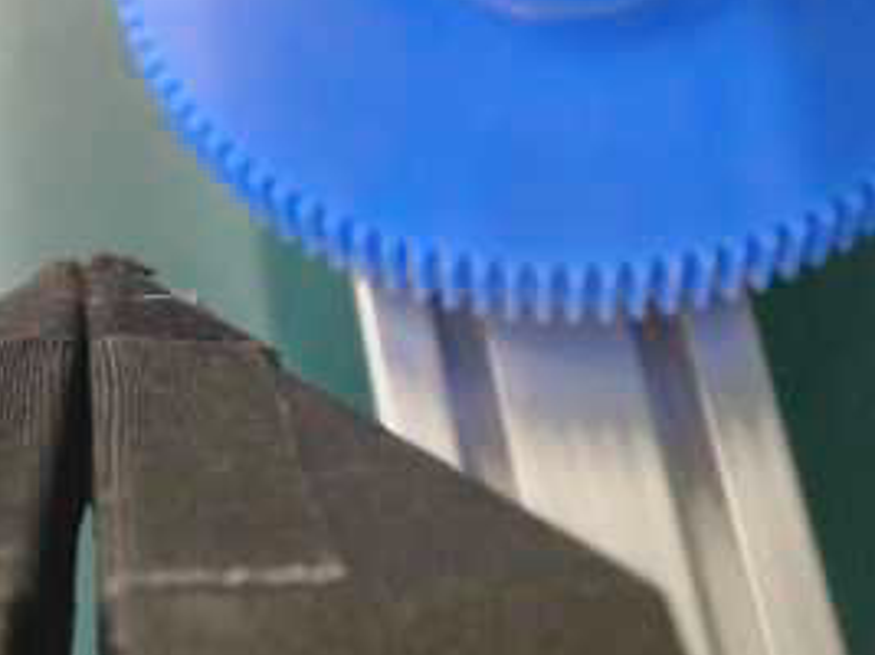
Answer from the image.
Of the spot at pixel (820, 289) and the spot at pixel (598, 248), the spot at pixel (598, 248) is higher.
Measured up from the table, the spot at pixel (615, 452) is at 27 millimeters.
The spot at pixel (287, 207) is 50 millimeters above the table.
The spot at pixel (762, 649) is 25 millimeters above the table.
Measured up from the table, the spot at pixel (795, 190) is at 53 millimeters.
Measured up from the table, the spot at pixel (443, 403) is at 28 millimeters.
